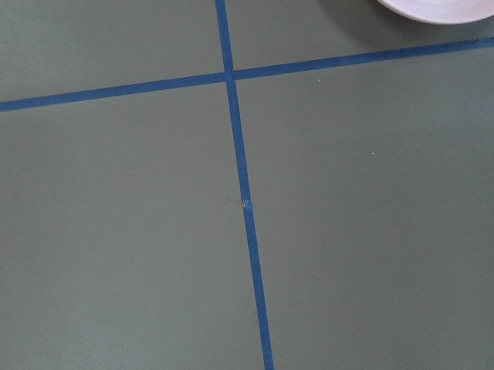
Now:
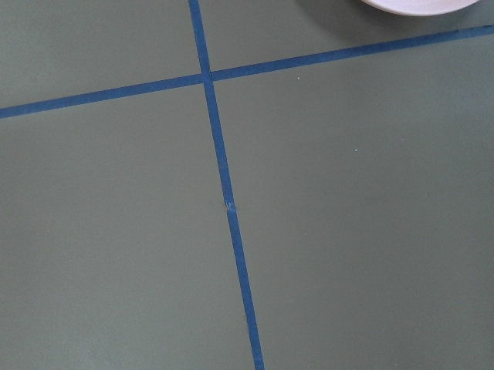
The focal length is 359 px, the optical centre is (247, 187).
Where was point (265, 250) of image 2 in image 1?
[279, 247]
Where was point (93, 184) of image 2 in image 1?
[115, 176]
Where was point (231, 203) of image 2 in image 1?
[247, 200]
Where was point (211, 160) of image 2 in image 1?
[230, 157]
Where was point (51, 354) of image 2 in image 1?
[67, 339]
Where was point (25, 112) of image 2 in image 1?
[51, 103]
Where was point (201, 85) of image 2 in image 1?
[224, 83]
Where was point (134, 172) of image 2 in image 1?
[155, 166]
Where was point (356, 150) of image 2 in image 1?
[372, 153]
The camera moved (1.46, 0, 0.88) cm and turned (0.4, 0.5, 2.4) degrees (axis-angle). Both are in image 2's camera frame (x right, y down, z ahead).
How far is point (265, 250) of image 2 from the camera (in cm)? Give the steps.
Same point in image 1: (279, 247)
Lens distortion: small
Without the rotation = (279, 247) rotated by (-0.4, -0.5, -2.4) degrees = (278, 248)
Disparity in x = 278 - 265 = 13 px
Pixels from centre = 278 - 247 = 31 px
Depth = (focal length * move right - pixels from centre * move ahead) / disparity = (359 * 1.46 - 31 * 0.88) / 13 = (524.14 - 27.28) / 13 = 496.86 / 13 = 38.2 cm
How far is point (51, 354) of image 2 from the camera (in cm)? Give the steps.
Same point in image 1: (67, 339)
Lens distortion: small
Without the rotation = (67, 339) rotated by (-0.4, -0.5, -2.4) degrees = (69, 350)
Disparity in x = 69 - 51 = 18 px
Pixels from centre = 69 - 247 = -178 px
Depth = (focal length * move right - pixels from centre * move ahead) / disparity = (359 * 1.46 - (-178) * 0.88) / 18 = (524.14 - (-156.64)) / 18 = 680.78 / 18 = 37.8 cm
